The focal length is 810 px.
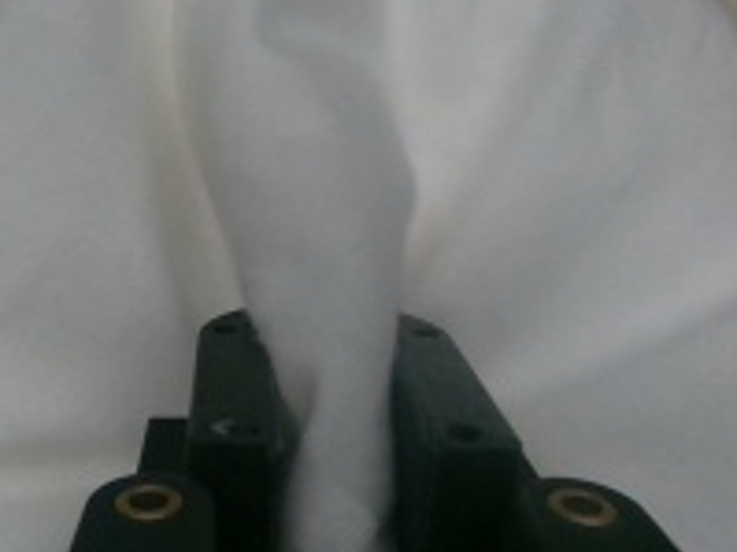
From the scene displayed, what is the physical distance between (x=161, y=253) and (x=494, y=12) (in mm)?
72

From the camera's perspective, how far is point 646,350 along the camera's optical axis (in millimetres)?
120

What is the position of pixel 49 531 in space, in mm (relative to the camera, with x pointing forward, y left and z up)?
(86, 36, -29)

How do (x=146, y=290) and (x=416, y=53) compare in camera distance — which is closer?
(x=146, y=290)

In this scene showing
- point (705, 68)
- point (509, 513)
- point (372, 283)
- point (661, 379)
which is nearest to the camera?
point (509, 513)

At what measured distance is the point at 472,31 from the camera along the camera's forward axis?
5.49 inches

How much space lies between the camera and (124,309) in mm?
102

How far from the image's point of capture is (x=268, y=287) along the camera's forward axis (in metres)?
0.098

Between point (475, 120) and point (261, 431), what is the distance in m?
0.074

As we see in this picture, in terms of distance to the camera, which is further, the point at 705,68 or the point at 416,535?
the point at 705,68

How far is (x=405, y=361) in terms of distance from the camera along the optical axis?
0.300 ft

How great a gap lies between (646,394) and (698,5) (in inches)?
3.18

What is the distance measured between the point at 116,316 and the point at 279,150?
0.101 feet

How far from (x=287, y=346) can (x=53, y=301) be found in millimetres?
32

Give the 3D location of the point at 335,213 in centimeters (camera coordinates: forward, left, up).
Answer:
(10.2, 0.5, 0.8)

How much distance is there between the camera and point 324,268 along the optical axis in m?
0.097

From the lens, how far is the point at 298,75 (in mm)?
115

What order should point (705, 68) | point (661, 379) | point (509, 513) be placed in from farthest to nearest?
1. point (705, 68)
2. point (661, 379)
3. point (509, 513)

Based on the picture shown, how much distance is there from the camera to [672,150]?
13.9 cm

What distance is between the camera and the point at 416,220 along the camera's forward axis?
120mm

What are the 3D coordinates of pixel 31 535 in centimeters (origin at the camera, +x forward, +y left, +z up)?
(8.5, 3.8, -2.9)

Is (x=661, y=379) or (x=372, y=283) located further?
(x=661, y=379)

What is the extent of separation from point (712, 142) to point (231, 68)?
0.080 metres
